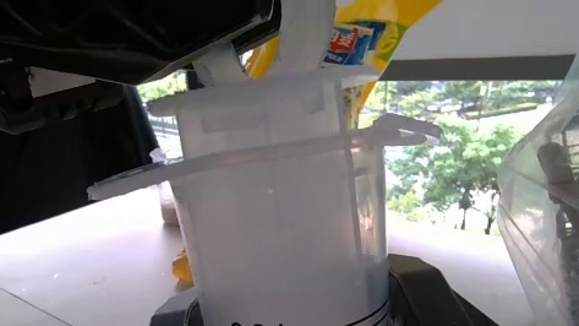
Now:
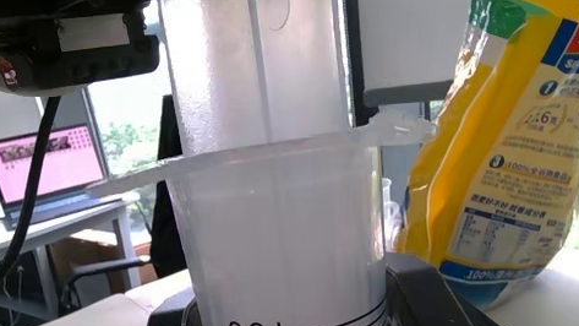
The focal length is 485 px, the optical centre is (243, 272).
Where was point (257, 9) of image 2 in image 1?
out of view
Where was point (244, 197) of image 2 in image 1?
moved
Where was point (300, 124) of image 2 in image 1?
moved
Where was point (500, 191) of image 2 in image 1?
hidden
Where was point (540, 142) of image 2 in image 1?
hidden
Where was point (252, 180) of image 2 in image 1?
moved
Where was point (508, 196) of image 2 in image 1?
hidden
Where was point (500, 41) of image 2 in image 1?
hidden
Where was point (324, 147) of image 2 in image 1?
moved
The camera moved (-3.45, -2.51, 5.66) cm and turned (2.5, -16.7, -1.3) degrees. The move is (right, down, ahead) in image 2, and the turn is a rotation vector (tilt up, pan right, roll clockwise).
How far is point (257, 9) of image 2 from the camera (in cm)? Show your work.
Match in image 1: out of view, so can't triangulate
Estimated depth ~ 6.7 cm
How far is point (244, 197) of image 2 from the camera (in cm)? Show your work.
Match in image 1: it moved, so can't triangulate
Estimated depth ~ 7.1 cm
